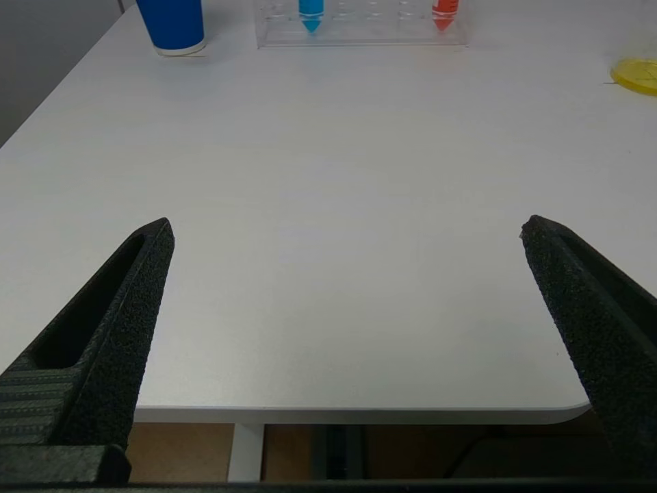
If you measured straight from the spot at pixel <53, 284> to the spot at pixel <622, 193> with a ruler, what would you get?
About 42.3 cm.
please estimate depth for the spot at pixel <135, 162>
About 37.9 cm.
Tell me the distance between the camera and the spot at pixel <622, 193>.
About 34.7 cm.
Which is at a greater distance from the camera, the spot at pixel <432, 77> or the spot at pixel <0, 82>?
The spot at pixel <0, 82>.
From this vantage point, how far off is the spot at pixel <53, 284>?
About 29.0 cm.
